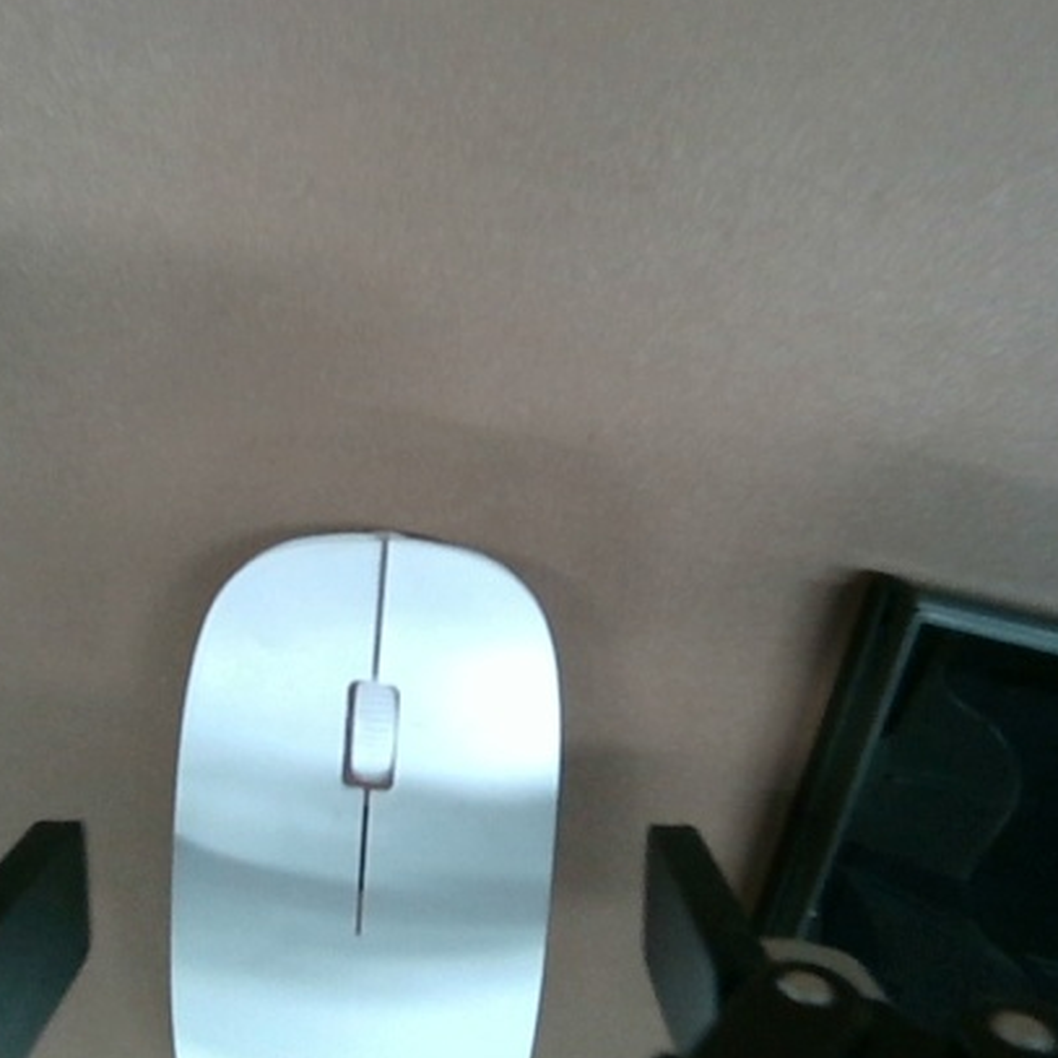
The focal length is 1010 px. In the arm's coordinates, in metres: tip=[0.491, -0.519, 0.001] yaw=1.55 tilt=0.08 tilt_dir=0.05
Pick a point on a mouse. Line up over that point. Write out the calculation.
Mouse: pixel (365, 799)
Going straight down, the gripper lands at: (366, 891)
Gap right in the picture ≈ 0.002 m
Gap up in the picture ≈ 0.025 m
Picture right, in the arm's axes = (cos(yaw), sin(yaw)) = (cos(1.55), sin(1.55)) = (0.021, 1.000)
Picture up, in the arm's axes = (-sin(yaw), cos(yaw)) = (-1.000, 0.021)
Move = gap right × picture right + gap up × picture up = 0.002 × (0.021, 1.000) + 0.025 × (-1.000, 0.021) = (-0.025, 0.003) m
Target = tip + move = (0.491, -0.519) + (-0.025, 0.003) = (0.466, -0.516) m
Distance to move = √((-0.025)² + 0.003²) = 0.025 m
Lined up to begin with (within 0.02 m)? 0.025 ≥ 0.02, so no
